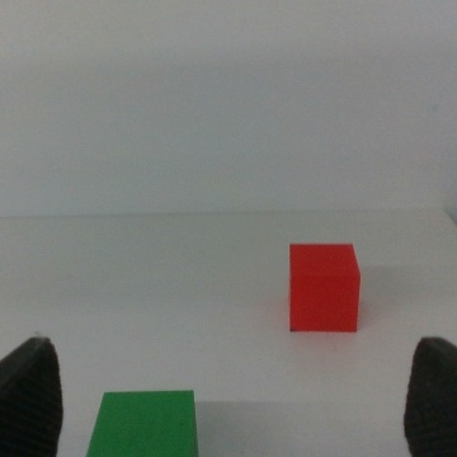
If a robot that mixes up left and right were told to grab the one on the left in this view, which of the small matte green cube at pixel (145,419) or the small matte red cube at pixel (325,273) would it grab? the small matte red cube
If the image were flipped horizontally, which would be further left, the small matte green cube at pixel (145,419) or the small matte red cube at pixel (325,273)? the small matte red cube
